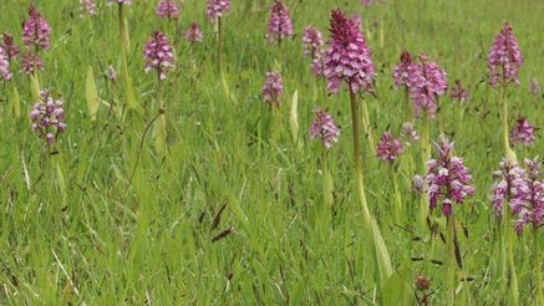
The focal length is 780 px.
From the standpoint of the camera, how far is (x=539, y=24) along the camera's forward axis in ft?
44.0

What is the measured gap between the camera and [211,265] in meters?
2.28

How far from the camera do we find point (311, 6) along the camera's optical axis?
9.92 metres

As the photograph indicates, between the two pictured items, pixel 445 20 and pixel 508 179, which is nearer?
pixel 508 179

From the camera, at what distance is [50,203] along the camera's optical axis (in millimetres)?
2602

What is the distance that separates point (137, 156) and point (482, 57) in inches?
201

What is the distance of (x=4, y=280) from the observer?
7.20ft

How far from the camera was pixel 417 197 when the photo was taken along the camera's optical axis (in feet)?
9.47

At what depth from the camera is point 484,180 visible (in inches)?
134

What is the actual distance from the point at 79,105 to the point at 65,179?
107 centimetres

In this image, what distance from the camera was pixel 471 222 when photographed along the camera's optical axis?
296 cm

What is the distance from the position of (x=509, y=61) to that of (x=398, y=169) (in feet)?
2.18

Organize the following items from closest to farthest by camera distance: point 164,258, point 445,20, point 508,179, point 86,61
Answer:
point 508,179, point 164,258, point 86,61, point 445,20

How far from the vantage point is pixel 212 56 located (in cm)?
516

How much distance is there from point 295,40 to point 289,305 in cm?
418

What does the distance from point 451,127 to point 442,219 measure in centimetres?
204

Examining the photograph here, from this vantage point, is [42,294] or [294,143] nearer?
[42,294]

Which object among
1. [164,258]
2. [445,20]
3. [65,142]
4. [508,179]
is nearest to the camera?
[508,179]

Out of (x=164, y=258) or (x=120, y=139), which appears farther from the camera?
(x=120, y=139)

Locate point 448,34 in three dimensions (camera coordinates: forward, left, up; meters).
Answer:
(9.85, -2.28, 1.53)

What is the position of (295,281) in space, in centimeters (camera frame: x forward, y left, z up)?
(226, -7, -37)

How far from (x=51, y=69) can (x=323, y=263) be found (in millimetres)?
2643

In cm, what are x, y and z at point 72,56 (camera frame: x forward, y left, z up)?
(458, 116, 56)
